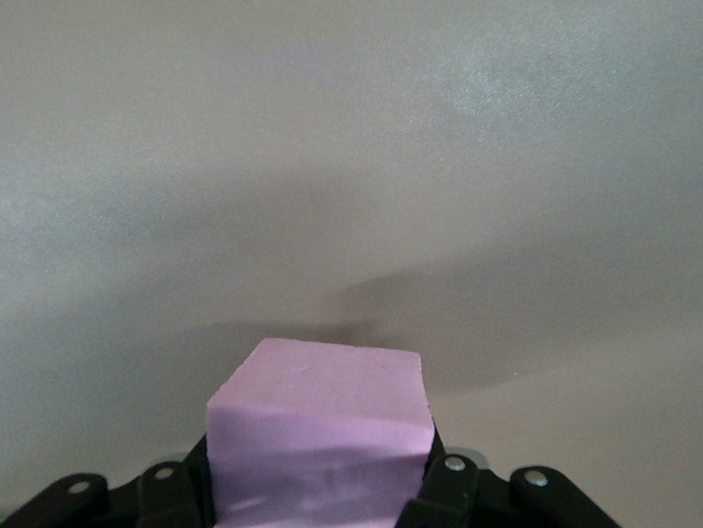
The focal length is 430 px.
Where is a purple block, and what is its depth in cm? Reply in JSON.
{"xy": [321, 429], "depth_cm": 11.6}
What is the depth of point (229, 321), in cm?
22.6
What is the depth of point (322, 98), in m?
0.200
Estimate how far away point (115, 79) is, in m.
0.195
